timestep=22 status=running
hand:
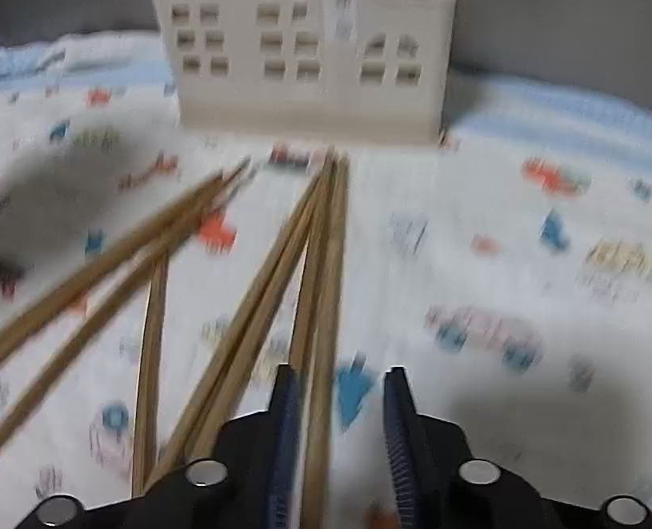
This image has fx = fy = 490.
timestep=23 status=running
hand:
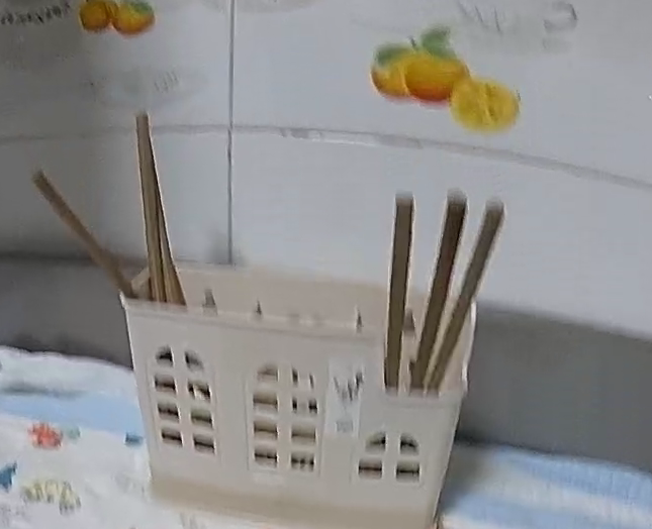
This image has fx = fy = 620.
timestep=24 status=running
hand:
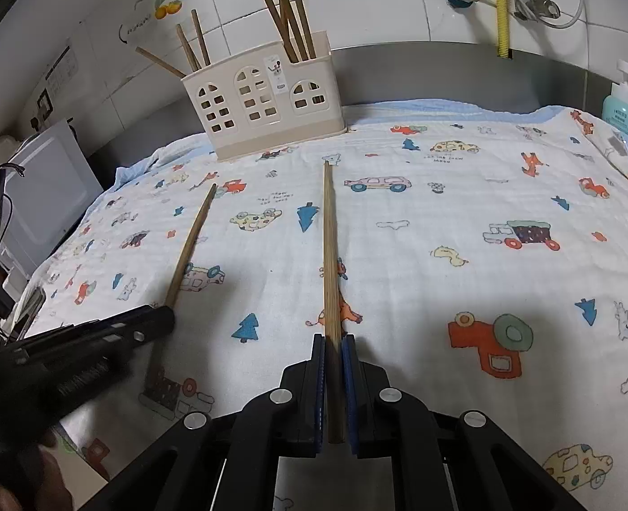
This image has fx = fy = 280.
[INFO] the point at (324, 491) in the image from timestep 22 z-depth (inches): 6.8
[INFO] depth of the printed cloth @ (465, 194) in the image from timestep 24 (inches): 7.4
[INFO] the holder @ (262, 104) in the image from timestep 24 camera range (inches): 12.1
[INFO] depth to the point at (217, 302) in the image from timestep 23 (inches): 15.3
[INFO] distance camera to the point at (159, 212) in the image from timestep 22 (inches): 11.0
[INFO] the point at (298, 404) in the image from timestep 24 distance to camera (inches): 3.0
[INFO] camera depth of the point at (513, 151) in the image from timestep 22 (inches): 12.4
